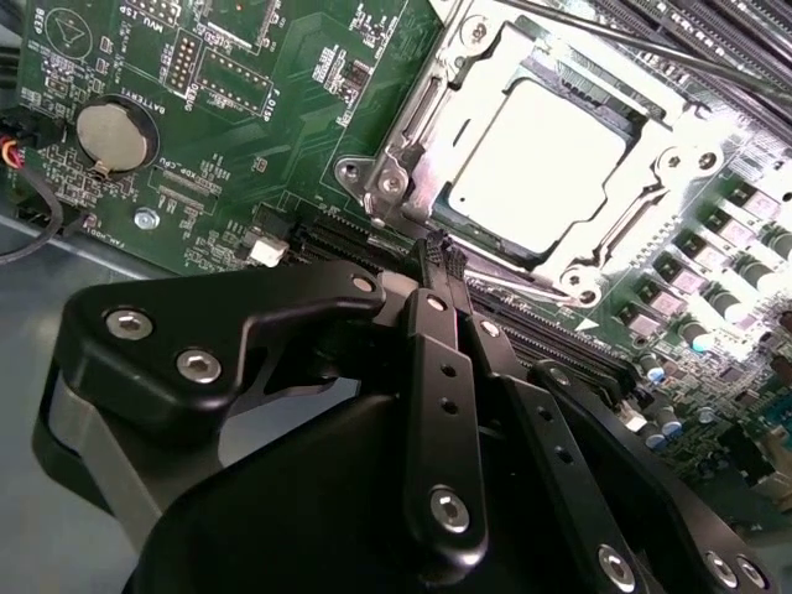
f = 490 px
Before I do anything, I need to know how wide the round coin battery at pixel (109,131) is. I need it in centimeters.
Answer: 2.3 centimeters
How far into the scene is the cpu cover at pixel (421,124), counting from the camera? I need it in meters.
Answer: 0.138 meters
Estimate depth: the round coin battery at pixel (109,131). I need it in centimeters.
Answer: 14.1 centimeters
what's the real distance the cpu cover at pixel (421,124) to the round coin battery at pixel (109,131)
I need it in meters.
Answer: 0.090 meters
